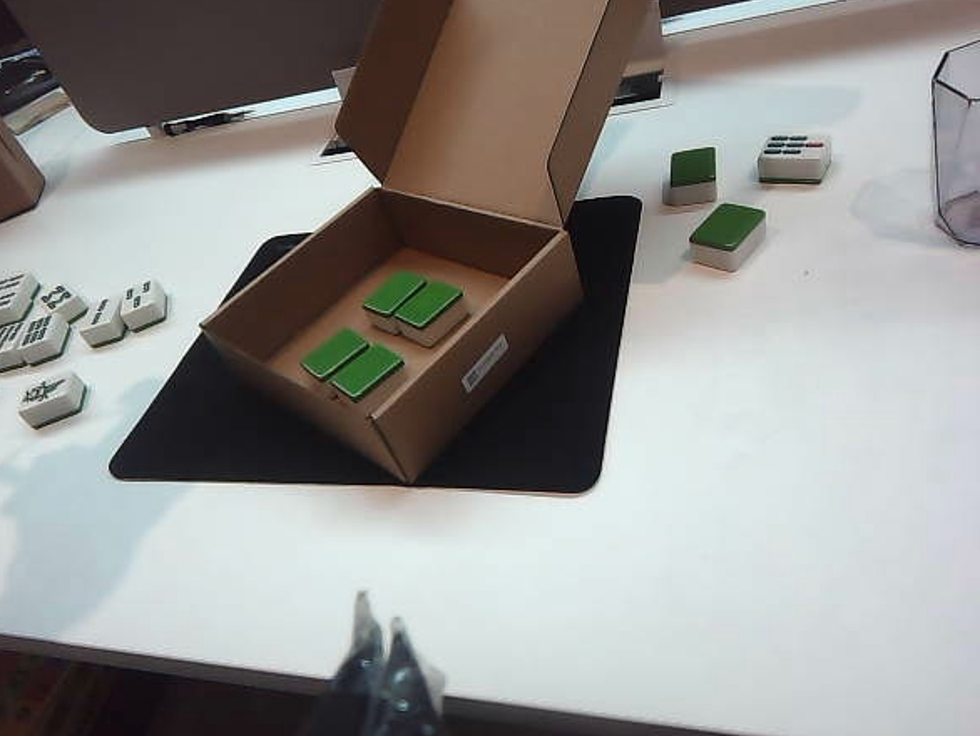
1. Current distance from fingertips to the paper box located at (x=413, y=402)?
Roughly 341mm
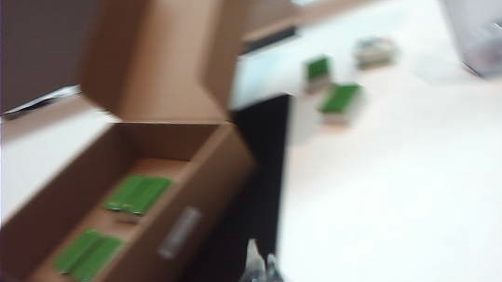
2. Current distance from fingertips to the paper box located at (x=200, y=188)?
Roughly 281mm
